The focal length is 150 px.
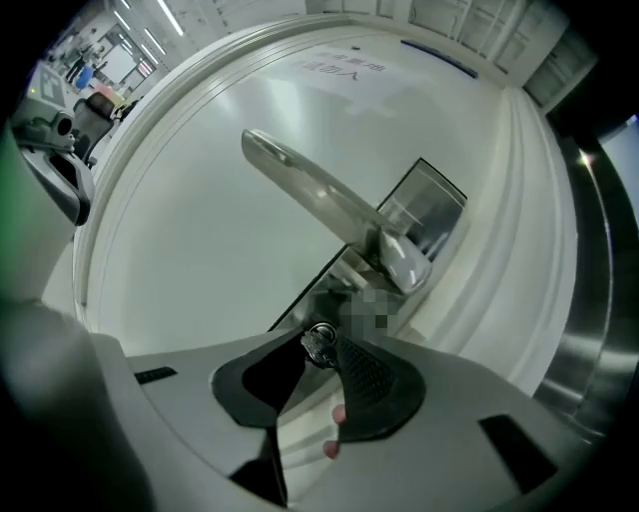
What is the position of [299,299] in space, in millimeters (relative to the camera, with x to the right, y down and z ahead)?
(-20, 40, 128)

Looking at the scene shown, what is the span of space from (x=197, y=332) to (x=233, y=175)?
19.1cm

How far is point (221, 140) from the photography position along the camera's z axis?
166 mm

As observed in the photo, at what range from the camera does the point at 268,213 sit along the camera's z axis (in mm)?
143

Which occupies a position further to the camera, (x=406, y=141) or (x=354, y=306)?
(x=406, y=141)

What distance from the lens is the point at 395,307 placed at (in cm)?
11.5

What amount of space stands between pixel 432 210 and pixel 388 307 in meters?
0.101

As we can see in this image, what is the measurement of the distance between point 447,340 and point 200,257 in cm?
25.0

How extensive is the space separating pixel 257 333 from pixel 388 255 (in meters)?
0.136

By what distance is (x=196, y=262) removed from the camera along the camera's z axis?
14.4cm

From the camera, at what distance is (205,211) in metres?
0.151

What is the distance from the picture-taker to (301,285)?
13.1cm

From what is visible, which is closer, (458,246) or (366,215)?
(366,215)

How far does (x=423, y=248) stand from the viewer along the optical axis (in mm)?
120

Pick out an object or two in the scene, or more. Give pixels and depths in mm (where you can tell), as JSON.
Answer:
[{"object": "metal lock plate", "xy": [426, 211], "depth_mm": 123}, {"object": "small metal key", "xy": [319, 345]}, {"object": "silver door handle", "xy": [319, 194], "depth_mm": 68}]

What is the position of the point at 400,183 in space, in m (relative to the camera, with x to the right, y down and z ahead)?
(0.080, -0.071, 0.132)

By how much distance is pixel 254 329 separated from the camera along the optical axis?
12.9 cm

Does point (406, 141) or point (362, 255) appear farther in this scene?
point (406, 141)
